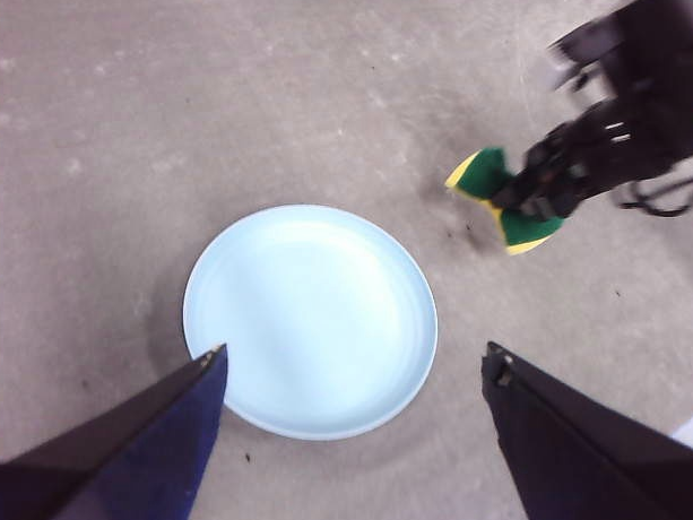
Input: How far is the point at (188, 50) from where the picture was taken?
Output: ~57 centimetres
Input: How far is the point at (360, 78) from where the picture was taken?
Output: ~61 centimetres
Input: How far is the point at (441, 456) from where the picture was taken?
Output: ~39 centimetres
